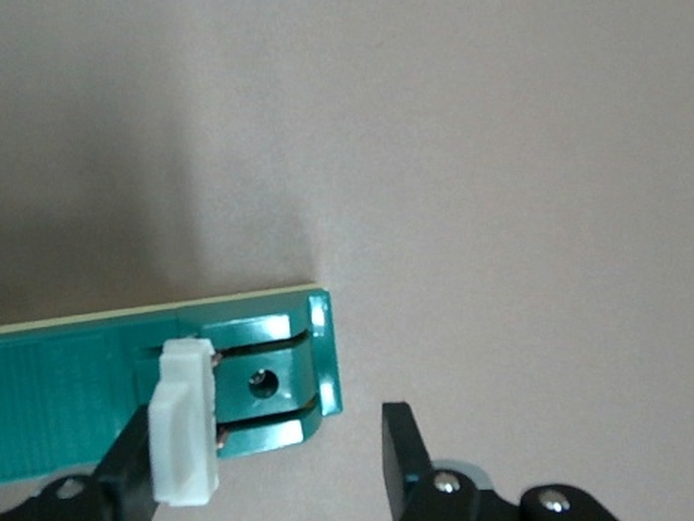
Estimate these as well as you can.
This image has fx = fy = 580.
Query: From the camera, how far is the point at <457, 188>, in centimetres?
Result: Its depth is about 23.6 centimetres.
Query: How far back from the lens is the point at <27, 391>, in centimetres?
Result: 16.8 centimetres or so.
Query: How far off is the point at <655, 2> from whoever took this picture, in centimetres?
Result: 25.8 centimetres or so.
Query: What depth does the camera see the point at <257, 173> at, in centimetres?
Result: It's 21.3 centimetres away.
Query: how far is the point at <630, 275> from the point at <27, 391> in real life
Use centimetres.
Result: Straight line: 24.2 centimetres.
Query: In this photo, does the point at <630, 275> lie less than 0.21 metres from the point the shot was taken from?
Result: No.
